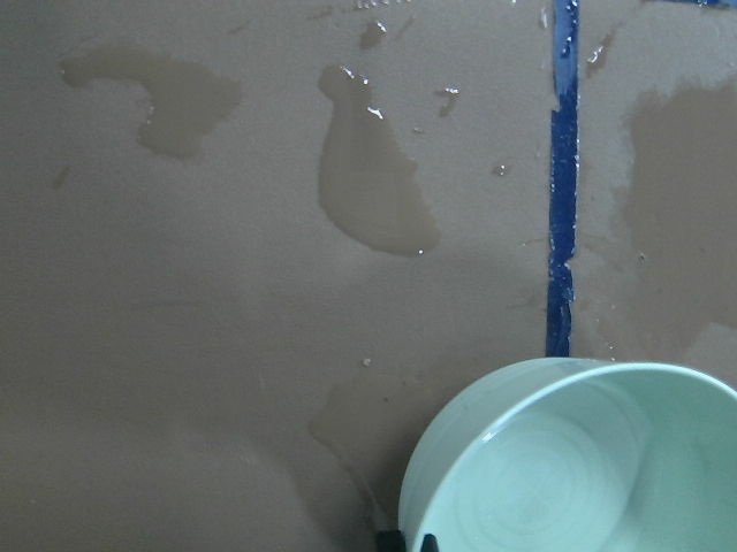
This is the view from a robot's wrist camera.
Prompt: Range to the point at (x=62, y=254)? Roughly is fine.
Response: Approximately 17 centimetres

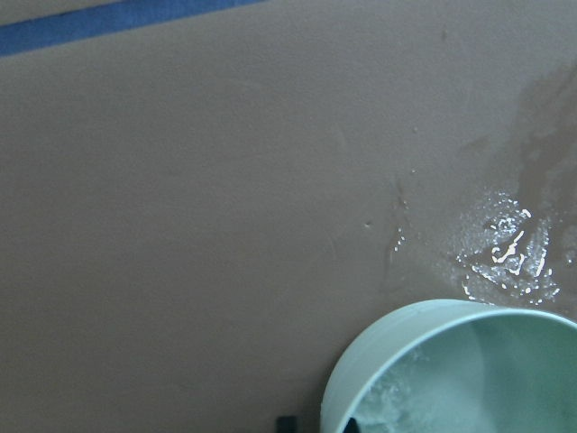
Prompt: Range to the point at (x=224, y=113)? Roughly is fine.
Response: Approximately 15 centimetres

